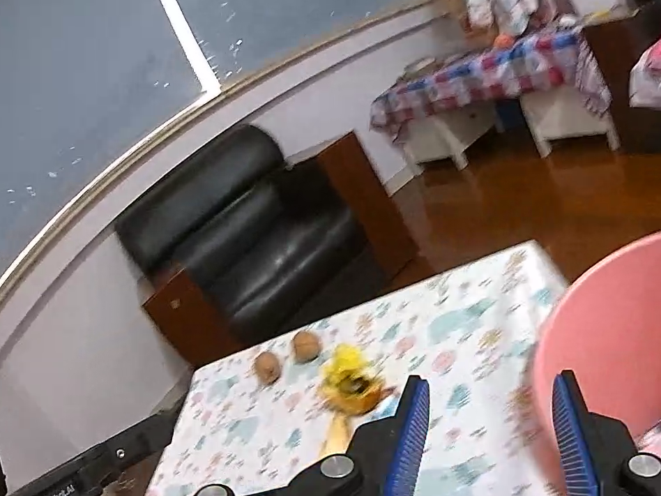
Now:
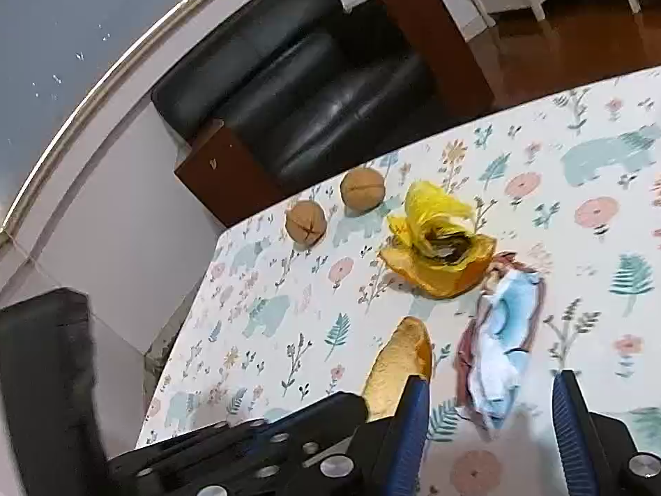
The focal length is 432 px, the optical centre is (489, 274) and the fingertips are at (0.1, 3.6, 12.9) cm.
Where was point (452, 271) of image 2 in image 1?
[359, 398]
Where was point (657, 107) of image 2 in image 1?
[492, 284]
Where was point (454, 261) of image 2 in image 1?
[360, 393]
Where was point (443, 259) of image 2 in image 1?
[354, 391]
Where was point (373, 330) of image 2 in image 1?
[316, 436]
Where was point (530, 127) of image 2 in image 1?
[412, 304]
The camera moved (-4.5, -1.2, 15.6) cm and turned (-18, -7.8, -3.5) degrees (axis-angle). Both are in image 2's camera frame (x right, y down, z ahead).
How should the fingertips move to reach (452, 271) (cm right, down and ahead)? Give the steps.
Same point in image 1: (359, 398)
Lens distortion: too large to triangulate
Depth by eye ≈ 21.4 cm
Right of the camera = (x - centre x) × depth / focal length = (452 - 489) × 21.4 / 432 = -1.8 cm
Down from the camera = (y - centre y) × depth / focal length = (271 - 274) × 21.4 / 432 = -0.1 cm
Offset = (right, down, depth) - fingertips = (-1.8, -0.1, 21.4) - (0.1, 3.6, 12.9) = (-1.9, -3.7, 8.5) cm
If I closed now, would that point be between the fingertips? no
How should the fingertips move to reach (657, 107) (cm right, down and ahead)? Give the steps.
Same point in image 1: (492, 284)
Lens distortion: too large to triangulate
Depth by eye ≈ 24.1 cm
Right of the camera ≈ 10.5 cm
Down from the camera ≈ -10.5 cm
Offset = (right, down, depth) - fingertips = (10.5, -10.5, 24.1) - (0.1, 3.6, 12.9) = (10.4, -14.1, 11.2) cm
If I closed now, would that point be between the fingertips? no
